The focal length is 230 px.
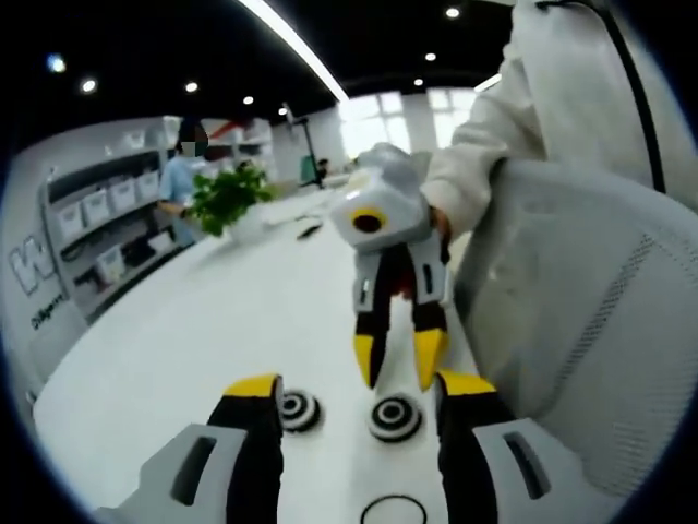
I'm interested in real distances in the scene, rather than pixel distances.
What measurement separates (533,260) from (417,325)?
0.429 feet

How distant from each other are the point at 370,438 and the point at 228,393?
12.7 cm

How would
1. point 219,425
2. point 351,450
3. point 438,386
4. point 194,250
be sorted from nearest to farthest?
point 219,425 < point 438,386 < point 351,450 < point 194,250

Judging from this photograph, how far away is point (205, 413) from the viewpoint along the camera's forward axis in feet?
0.584

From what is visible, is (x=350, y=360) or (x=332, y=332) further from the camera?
(x=332, y=332)

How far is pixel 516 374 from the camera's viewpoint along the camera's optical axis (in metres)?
0.156

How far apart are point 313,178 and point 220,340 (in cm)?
195.5

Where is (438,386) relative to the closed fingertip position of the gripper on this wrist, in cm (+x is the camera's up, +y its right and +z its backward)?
(0.3, 3.6, 2.3)

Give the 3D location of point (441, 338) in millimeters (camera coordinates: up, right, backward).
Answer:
(-53, 65, -159)

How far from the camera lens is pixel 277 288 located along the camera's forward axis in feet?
1.363

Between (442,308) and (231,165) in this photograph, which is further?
(231,165)

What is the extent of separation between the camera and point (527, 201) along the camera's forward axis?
0.606ft

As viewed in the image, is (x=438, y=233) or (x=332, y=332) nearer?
(x=438, y=233)

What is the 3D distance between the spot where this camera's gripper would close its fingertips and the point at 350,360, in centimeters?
12.3

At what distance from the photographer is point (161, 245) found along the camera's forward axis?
6.021 feet

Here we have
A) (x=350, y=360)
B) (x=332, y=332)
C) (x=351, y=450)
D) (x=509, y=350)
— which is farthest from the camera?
(x=332, y=332)

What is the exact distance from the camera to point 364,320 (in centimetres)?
20.1

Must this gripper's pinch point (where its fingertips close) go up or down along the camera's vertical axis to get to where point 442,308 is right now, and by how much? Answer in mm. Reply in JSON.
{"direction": "up", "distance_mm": 26}

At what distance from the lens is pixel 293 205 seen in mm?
1368

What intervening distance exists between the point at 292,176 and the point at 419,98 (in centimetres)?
317.8

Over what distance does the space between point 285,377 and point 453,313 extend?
0.686ft

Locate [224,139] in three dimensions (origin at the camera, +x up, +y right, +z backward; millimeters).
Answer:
(1947, -1976, -2733)

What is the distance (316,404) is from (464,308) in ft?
0.721

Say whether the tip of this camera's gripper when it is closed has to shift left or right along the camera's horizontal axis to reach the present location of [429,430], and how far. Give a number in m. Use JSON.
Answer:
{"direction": "right", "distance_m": 0.056}

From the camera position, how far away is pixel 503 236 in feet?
0.735

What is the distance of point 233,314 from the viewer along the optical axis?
0.357 m

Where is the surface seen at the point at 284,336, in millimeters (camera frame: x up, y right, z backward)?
(-92, -92, -287)
